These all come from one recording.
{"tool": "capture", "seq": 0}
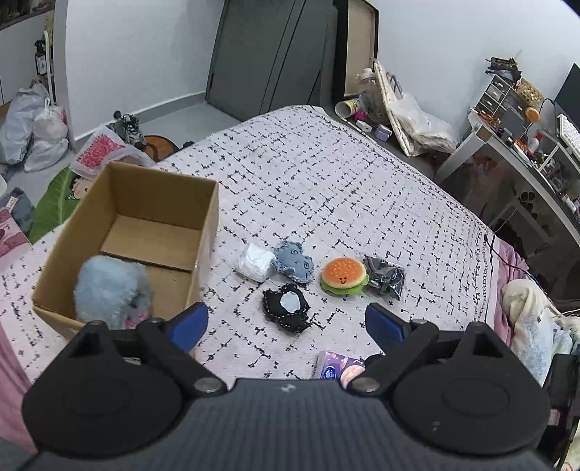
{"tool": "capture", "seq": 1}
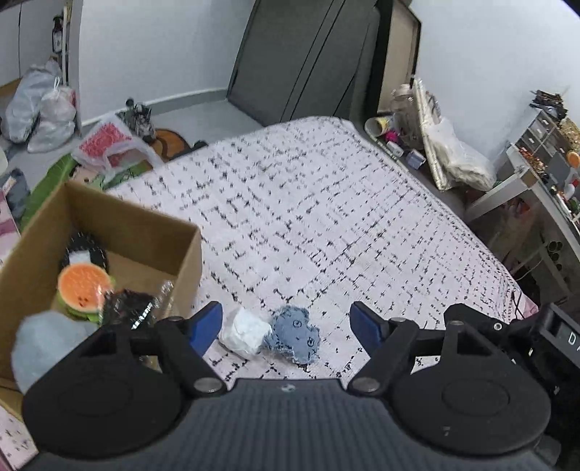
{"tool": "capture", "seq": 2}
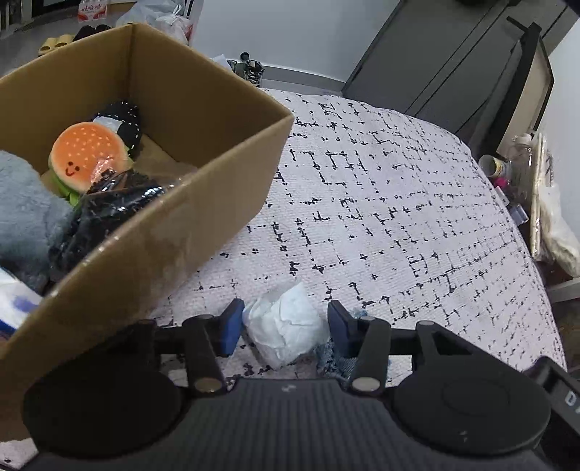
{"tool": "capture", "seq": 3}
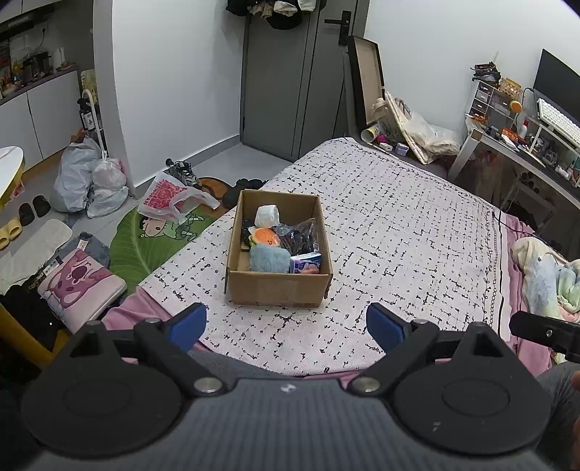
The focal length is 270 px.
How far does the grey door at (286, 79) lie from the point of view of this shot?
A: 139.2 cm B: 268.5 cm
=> A: 139.2 cm
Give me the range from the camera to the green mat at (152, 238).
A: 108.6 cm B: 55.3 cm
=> A: 108.6 cm
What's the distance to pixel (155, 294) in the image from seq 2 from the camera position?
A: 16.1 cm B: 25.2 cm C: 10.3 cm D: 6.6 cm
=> C: 10.3 cm
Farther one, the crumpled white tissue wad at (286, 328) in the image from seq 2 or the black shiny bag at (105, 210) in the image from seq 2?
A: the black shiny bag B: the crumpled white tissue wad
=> B: the crumpled white tissue wad
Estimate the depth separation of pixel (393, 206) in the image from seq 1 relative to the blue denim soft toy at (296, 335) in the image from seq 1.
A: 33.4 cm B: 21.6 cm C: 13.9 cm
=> B: 21.6 cm
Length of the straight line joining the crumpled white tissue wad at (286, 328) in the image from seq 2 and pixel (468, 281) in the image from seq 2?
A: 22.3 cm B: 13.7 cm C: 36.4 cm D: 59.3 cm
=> A: 22.3 cm
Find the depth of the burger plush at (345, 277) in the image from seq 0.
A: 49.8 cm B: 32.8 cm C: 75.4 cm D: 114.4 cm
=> B: 32.8 cm
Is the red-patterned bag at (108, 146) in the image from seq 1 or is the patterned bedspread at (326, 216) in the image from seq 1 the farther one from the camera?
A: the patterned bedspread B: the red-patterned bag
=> B: the red-patterned bag
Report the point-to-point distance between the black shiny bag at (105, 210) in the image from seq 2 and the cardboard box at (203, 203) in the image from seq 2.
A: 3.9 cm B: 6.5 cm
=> A: 3.9 cm
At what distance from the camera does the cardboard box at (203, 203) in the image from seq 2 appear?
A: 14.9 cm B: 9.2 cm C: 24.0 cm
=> B: 9.2 cm
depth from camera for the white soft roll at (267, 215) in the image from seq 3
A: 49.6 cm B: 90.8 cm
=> A: 49.6 cm
